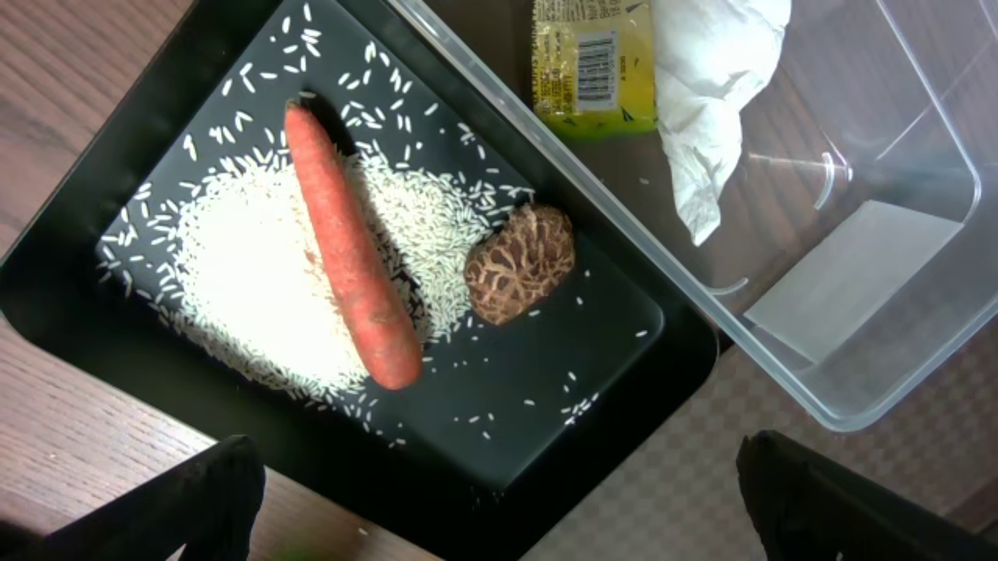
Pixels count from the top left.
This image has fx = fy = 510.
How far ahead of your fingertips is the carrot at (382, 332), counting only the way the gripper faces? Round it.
13 centimeters
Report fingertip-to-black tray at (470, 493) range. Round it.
24 centimeters
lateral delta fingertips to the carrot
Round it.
left by 5 centimeters
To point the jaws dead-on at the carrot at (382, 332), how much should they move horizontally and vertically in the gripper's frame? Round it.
left by 5 centimeters and down by 5 centimeters
